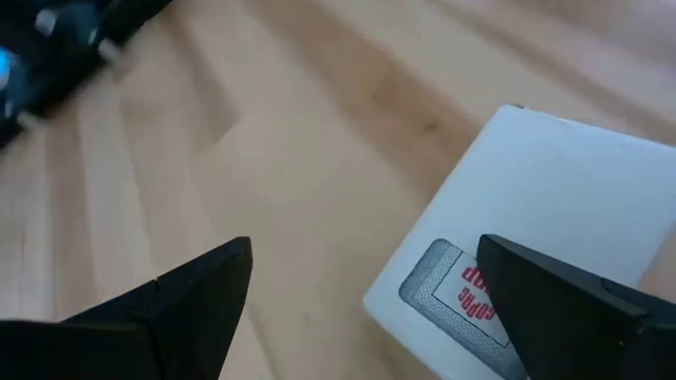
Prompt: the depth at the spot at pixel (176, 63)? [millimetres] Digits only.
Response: 196

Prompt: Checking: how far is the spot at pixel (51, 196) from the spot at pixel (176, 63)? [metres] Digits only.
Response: 0.111

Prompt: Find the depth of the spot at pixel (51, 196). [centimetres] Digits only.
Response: 20.3

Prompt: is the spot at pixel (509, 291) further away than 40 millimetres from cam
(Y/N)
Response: Y.

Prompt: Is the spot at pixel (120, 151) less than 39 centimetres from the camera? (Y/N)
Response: Y.

